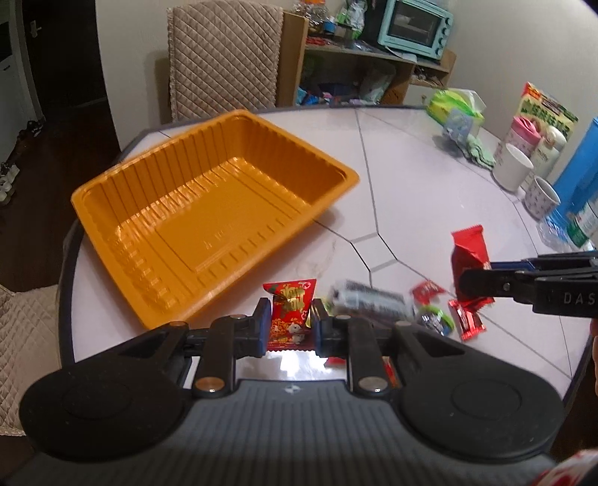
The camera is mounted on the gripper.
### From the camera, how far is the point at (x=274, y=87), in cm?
In this image, the depth of the point at (x=274, y=87) is roughly 104.4 centimetres.

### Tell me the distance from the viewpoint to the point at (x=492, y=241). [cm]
The point at (x=492, y=241) lies at roughly 38.4 centimetres from the camera.

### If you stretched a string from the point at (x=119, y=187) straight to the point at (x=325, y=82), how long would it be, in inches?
Straight-line distance, the point at (x=119, y=187) to the point at (x=325, y=82): 50.9 inches.

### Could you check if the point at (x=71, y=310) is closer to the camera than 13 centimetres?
Nope

